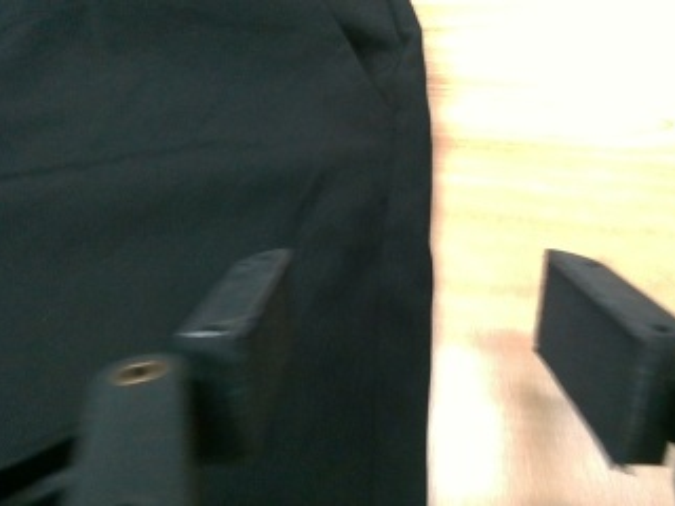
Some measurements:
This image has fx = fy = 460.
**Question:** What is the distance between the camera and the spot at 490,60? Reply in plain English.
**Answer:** The depth is 17.9 cm.

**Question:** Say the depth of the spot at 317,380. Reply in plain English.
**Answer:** Around 12.5 cm.

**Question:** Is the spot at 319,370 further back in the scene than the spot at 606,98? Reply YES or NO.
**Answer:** NO

